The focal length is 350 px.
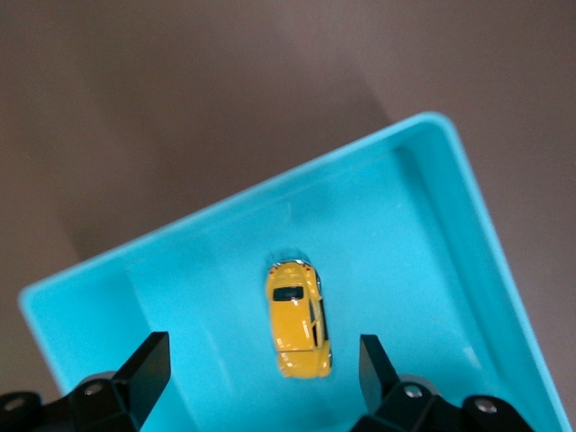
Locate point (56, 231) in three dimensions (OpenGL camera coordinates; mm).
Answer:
(-250, -15, -369)

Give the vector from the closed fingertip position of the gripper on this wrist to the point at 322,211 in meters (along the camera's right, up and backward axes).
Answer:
(0.039, 0.064, -0.138)

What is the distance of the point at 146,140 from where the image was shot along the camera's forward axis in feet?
1.080

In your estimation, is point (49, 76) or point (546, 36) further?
point (49, 76)

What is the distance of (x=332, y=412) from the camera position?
0.328 meters

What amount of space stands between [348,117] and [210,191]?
0.461ft

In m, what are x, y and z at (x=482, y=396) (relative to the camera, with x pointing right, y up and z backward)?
(0.056, -0.052, -0.100)

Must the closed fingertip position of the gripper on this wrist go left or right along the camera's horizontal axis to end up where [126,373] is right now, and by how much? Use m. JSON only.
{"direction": "left", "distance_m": 0.045}

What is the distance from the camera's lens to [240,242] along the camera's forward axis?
0.323 m

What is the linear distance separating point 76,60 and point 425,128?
12.90 inches

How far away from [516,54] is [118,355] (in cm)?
41.2

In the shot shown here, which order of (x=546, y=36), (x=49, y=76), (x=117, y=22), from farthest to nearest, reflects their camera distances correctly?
(x=49, y=76) > (x=117, y=22) > (x=546, y=36)

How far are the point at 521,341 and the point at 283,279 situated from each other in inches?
6.55

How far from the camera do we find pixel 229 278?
33.1cm

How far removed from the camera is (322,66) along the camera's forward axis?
0.932 ft

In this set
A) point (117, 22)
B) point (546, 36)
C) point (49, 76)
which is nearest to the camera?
point (546, 36)

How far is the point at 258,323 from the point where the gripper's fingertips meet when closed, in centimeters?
17.4

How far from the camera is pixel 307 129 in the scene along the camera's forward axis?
29.5 centimetres

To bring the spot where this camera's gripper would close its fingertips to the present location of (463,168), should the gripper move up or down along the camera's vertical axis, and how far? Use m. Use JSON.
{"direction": "up", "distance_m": 0.086}

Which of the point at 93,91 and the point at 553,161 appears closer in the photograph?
the point at 553,161

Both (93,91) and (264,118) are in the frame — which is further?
(93,91)

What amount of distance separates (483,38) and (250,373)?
35.0cm

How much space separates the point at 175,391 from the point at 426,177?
318 mm

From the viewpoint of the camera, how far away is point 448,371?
11.72 inches

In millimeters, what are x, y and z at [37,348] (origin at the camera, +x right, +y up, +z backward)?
(-295, -153, -402)

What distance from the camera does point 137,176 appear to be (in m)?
0.337

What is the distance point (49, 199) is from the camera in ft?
1.196
